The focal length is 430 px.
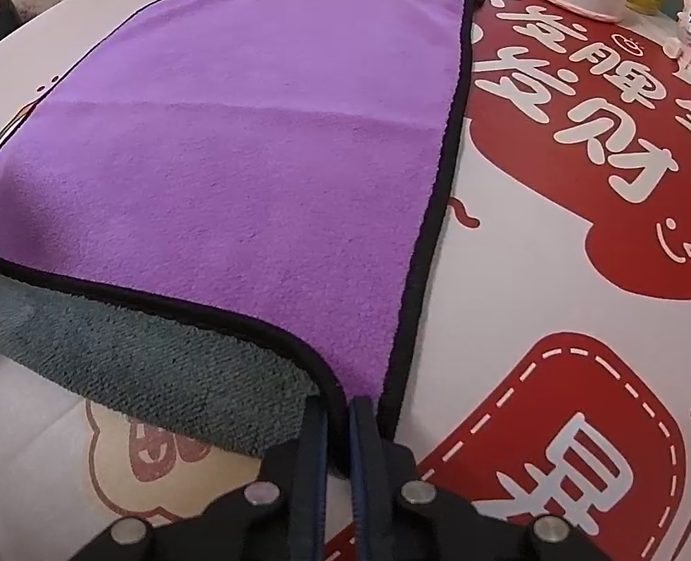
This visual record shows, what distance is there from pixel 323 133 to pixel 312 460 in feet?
0.516

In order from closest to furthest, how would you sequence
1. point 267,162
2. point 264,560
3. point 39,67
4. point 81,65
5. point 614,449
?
1. point 264,560
2. point 614,449
3. point 267,162
4. point 81,65
5. point 39,67

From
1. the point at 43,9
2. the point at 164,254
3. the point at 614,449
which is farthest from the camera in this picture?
the point at 43,9

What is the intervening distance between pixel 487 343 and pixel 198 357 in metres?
0.102

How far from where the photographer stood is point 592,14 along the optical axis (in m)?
0.285

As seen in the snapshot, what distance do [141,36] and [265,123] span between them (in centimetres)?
17.8

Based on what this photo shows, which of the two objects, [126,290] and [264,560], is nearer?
[264,560]

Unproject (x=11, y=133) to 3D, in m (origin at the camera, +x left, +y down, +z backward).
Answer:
(0.237, -0.108, -0.225)

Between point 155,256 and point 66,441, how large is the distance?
8.5 cm

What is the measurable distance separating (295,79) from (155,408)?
0.609 ft

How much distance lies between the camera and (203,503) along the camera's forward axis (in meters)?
0.124

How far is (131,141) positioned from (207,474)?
176mm

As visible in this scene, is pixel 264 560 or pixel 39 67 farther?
pixel 39 67

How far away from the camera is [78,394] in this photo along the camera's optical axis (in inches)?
5.58

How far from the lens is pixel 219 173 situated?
0.621 ft

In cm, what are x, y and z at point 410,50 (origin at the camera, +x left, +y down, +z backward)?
(-4.1, -14.2, -23.7)

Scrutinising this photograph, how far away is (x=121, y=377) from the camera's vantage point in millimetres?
136

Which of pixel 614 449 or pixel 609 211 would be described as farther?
pixel 609 211

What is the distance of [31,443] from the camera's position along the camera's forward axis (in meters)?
0.131

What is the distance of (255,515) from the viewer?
69 millimetres

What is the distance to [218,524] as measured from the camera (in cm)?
6.6

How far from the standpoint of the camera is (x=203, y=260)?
16.6cm

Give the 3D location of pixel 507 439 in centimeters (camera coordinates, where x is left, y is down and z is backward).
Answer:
(-5.6, 5.4, -13.2)
